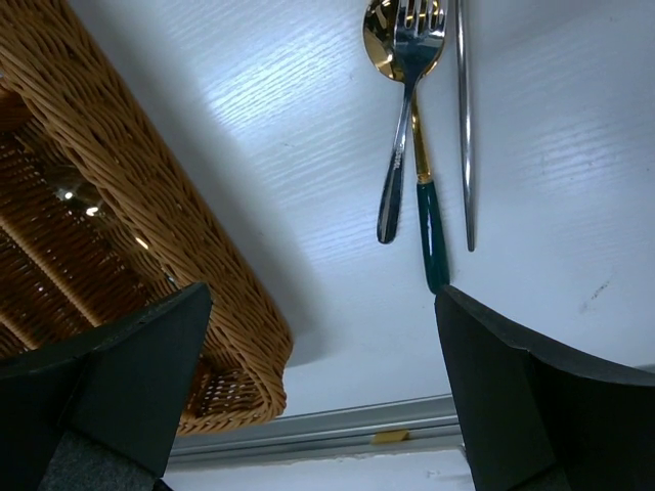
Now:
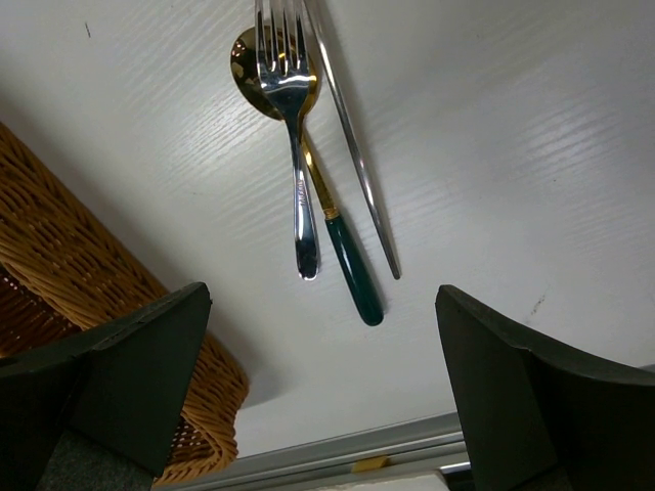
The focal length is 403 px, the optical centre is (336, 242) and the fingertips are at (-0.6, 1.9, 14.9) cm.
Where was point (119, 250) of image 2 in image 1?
[194, 194]
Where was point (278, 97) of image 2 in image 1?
[407, 56]
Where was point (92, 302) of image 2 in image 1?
[174, 238]
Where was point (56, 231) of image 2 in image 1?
[144, 166]
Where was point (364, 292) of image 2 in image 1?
[437, 261]
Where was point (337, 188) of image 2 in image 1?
[434, 154]
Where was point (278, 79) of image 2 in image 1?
[413, 37]
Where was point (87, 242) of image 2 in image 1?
[168, 181]
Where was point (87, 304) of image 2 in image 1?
[170, 239]
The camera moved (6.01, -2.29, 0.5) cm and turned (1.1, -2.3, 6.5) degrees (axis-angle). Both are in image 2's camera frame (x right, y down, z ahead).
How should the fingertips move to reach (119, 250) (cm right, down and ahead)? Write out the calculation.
In image 1: (194, 194)
Lens distortion: small
Corrected for the turn = (194, 194) rotated by (-1.1, 2.3, -6.5) degrees = (208, 218)
Parallax in x = 208 - 119 = 89 px
Pixels from centre = 208 - 336 = -128 px
Depth = (focal length * move right - pixels from centre * move ahead) / parallax = (403 * 6.01 - (-128) * 0.5) / 89 = (2422.03 - (-64)) / 89 = 2486.03 / 89 = 27.9 cm
Right of the camera ≈ -15.2 cm
Down from the camera ≈ 0.5 cm
Offset = (right, down, depth) - fingertips = (-15.2, 0.5, 27.9) - (-0.6, 1.9, 14.9) = (-14.6, -1.4, 13.0) cm
Would the fingertips close on that exact spot? no
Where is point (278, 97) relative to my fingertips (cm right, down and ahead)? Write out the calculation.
In image 1: (407, 56)
Lens distortion: small
Corrected for the turn = (407, 56) rotated by (-1.1, 2.3, -6.5) degrees = (402, 56)
Parallax in x = 402 - 278 = 124 px
Pixels from centre = 402 - 336 = 66 px
Depth = (focal length * move right - pixels from centre * move ahead) / parallax = (403 * 6.01 - 66 * 0.5) / 124 = (2422.03 - 33) / 124 = 2389.03 / 124 = 19.3 cm
Right of the camera = (x - centre x) * depth / focal length = (278 - 336) * 19.3 / 403 = -2.8 cm
Down from the camera = (y - centre y) * depth / focal length = (97 - 242) * 19.3 / 403 = -6.9 cm
Offset = (right, down, depth) - fingertips = (-2.8, -6.9, 19.3) - (-0.6, 1.9, 14.9) = (-2.2, -8.8, 4.4) cm
Would the fingertips close on that exact spot? no
